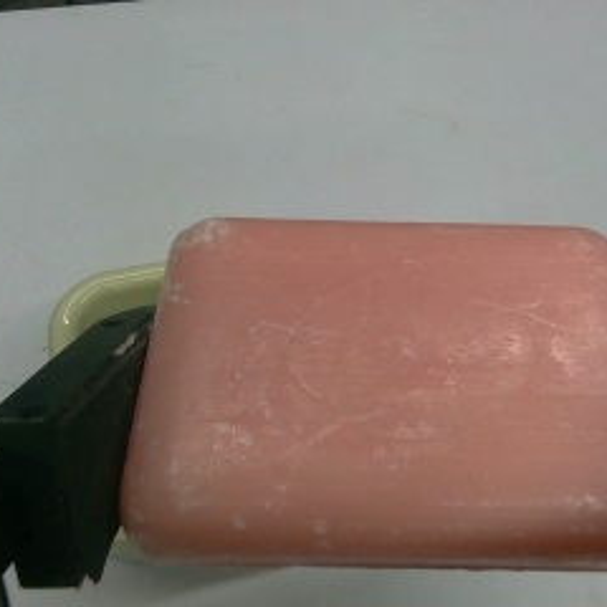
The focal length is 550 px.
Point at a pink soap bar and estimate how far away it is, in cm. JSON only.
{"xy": [405, 413], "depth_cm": 7.0}
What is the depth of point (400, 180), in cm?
25.4
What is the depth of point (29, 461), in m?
0.061
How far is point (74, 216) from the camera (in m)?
0.222
